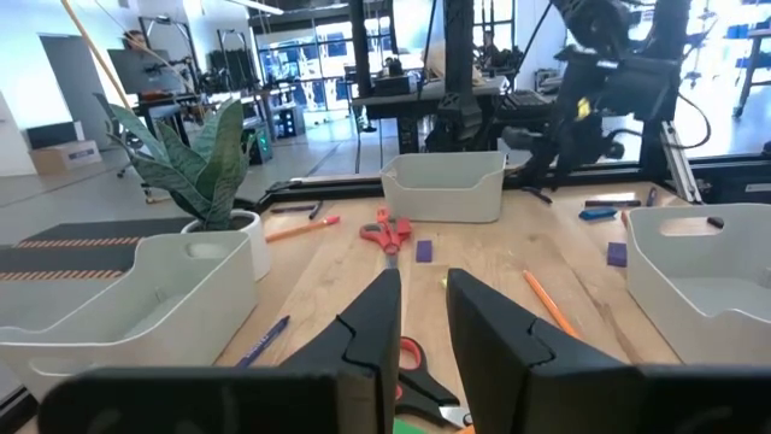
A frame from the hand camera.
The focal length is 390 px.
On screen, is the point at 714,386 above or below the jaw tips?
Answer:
below
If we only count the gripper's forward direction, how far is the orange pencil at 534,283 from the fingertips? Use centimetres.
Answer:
approximately 27.5 cm
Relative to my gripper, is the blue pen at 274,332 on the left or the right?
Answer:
left
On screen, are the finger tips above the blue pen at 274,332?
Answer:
yes
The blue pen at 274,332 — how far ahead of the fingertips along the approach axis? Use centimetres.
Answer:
approximately 23.0 cm
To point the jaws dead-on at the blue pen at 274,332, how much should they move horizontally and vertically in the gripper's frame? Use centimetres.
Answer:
12.5 cm to the left; 18.2 cm down
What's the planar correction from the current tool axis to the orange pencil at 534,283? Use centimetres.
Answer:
14.5 cm to the right; 15.2 cm down
